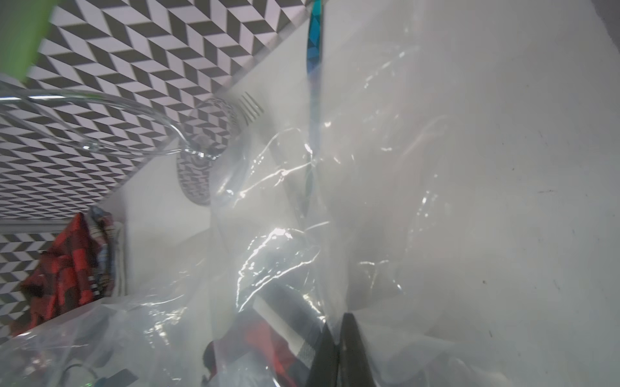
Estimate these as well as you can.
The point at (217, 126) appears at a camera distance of 315mm.
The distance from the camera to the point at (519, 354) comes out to 136mm.
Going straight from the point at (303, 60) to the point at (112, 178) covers 541mm.
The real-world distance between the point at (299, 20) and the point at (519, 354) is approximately 362mm.
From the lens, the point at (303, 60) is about 263mm away.
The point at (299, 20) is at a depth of 273mm.
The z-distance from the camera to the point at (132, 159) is 469mm.
